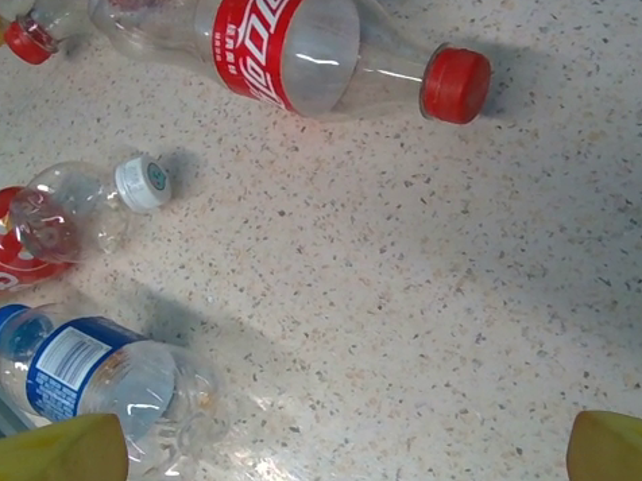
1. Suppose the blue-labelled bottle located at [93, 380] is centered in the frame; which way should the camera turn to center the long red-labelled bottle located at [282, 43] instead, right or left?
right
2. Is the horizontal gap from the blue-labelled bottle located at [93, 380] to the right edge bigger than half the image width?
yes
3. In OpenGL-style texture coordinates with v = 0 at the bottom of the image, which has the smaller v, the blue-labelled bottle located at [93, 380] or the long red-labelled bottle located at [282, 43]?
the blue-labelled bottle
